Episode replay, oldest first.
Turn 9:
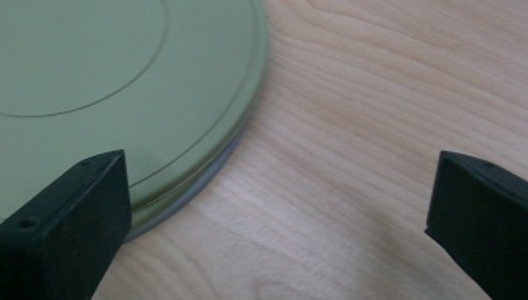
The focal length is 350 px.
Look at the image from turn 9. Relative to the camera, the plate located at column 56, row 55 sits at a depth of 12.6 cm.
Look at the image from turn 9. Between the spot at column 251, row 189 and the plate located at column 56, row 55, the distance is 9.0 cm.
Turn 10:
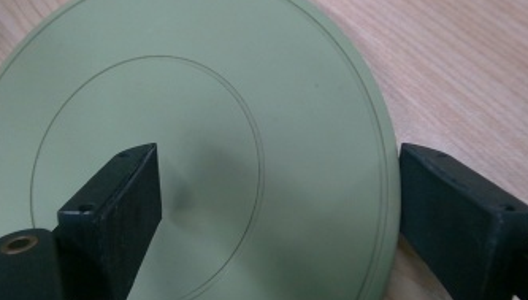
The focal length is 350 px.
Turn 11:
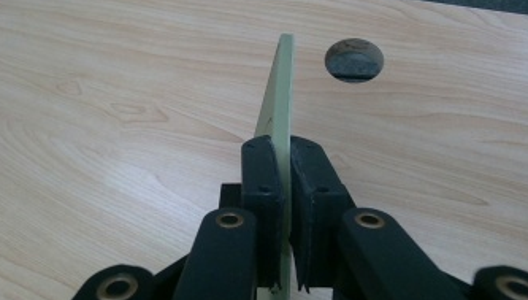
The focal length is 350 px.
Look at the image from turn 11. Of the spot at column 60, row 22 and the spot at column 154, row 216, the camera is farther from the spot at column 60, row 22.
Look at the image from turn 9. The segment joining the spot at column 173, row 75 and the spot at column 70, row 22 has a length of 5.0 cm.
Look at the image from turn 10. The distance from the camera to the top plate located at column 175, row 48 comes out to 10.8 cm.
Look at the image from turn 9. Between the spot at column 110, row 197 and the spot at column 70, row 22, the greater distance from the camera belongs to the spot at column 70, row 22.
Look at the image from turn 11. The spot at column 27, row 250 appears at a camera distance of 25.6 cm.
